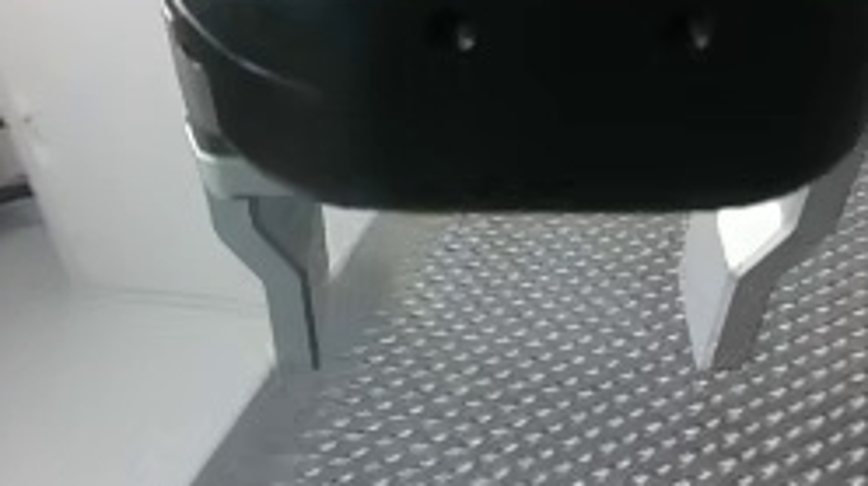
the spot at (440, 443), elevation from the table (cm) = 0
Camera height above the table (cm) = 40
